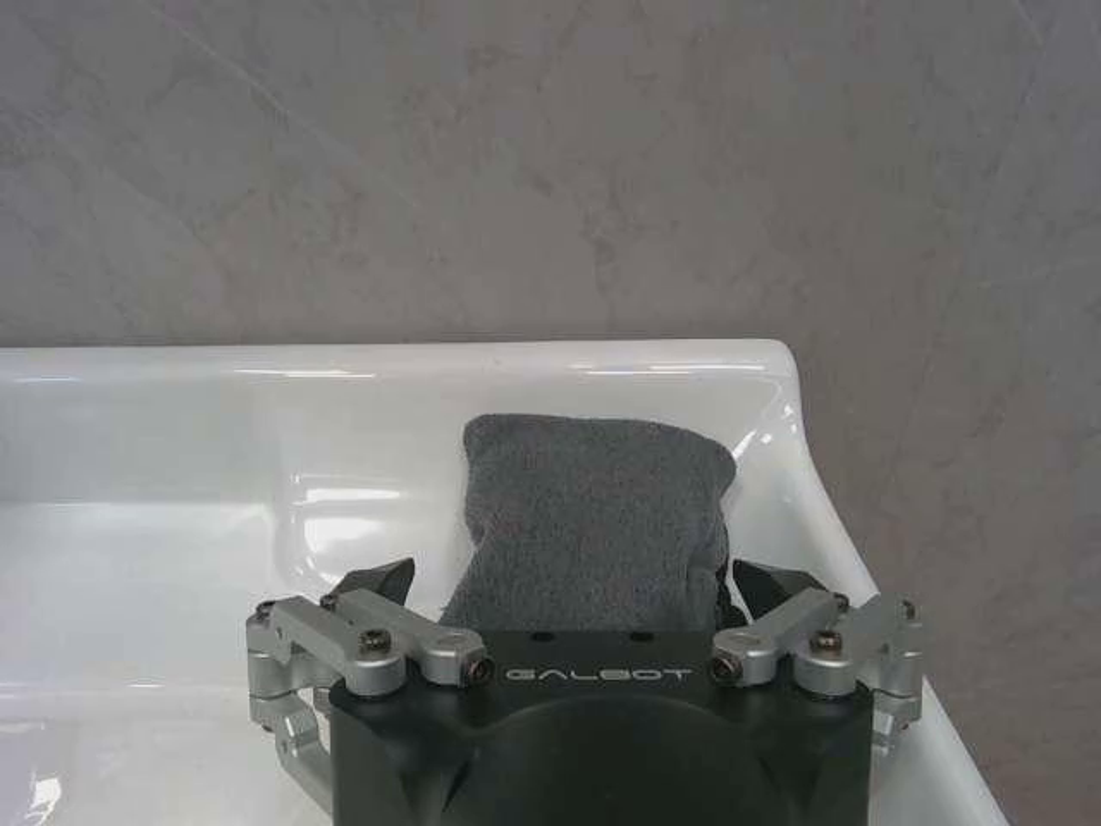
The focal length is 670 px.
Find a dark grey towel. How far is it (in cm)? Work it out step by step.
Position in the image: (594, 517)
Edges: (466, 520), (724, 533)
Size in the image = sqrt((724 - 466)^2 + (533 - 520)^2) = 258 px
True size ≈ 9.1 cm
Distance = focal length * true size / size in the image = 670 * 9.1 / 258 = 23.6 cm
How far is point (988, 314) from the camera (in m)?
0.291
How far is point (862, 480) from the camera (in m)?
0.340
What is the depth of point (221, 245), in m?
0.260
